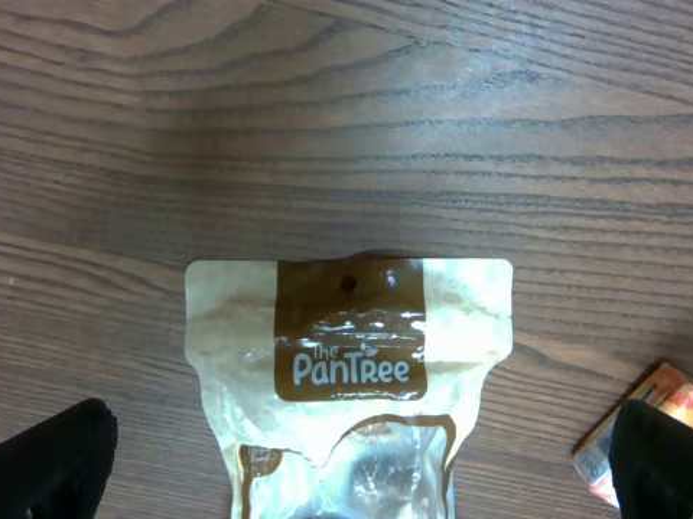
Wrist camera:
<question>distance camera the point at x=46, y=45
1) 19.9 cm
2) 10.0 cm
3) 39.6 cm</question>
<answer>1) 19.9 cm</answer>
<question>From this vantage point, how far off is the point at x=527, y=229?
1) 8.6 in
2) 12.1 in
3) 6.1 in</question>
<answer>1) 8.6 in</answer>
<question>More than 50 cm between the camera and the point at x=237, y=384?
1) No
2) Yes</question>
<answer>1) No</answer>
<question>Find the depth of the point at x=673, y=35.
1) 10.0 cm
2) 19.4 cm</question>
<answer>2) 19.4 cm</answer>
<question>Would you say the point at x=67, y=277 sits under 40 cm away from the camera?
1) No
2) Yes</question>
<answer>2) Yes</answer>
